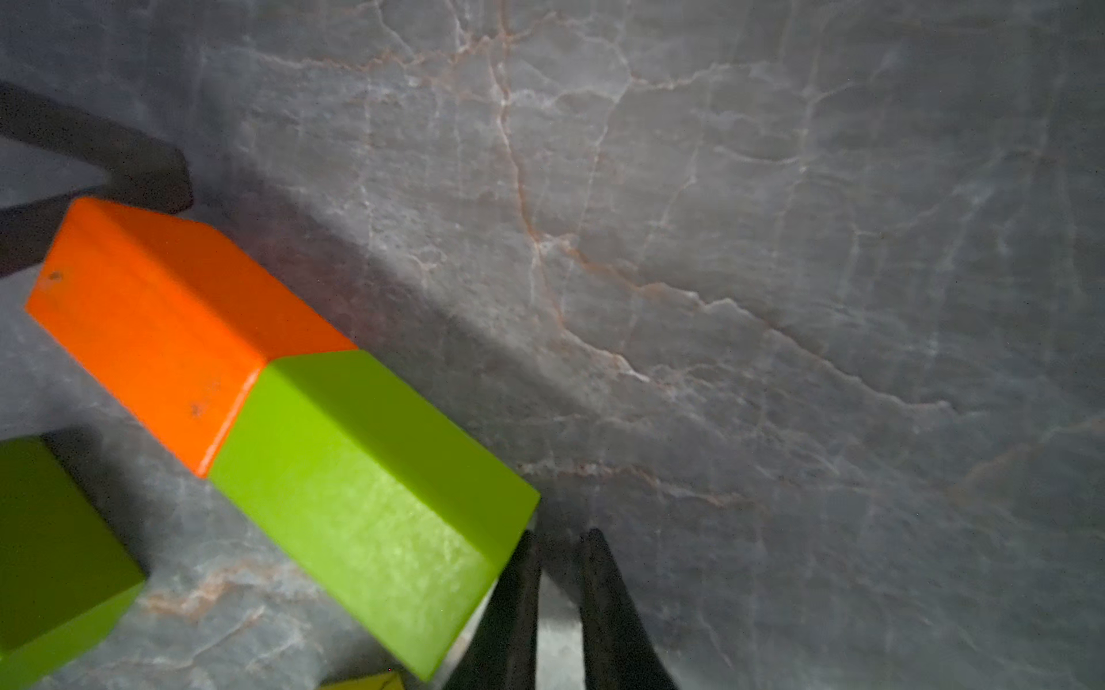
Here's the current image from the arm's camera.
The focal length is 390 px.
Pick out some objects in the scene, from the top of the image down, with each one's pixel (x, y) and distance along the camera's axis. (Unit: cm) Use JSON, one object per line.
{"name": "orange block", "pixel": [174, 319], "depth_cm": 8.0}
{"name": "green block", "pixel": [408, 522], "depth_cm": 7.4}

